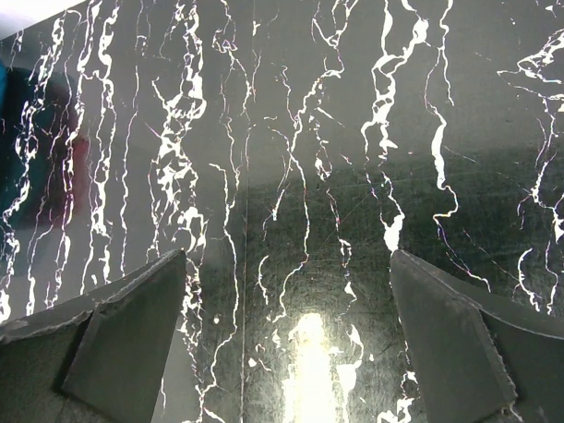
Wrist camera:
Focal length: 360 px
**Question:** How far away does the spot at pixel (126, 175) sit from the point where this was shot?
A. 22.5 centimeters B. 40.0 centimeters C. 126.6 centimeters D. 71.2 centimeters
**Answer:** B

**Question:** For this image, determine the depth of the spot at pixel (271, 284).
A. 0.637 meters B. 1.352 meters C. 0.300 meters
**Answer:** C

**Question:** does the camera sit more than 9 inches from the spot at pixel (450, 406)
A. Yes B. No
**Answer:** B

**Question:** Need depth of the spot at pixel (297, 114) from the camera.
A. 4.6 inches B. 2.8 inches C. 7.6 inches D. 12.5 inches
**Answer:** D

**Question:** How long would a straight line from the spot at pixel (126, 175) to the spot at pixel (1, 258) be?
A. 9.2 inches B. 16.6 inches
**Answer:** A

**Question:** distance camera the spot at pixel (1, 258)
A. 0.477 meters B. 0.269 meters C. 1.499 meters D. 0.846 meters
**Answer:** A

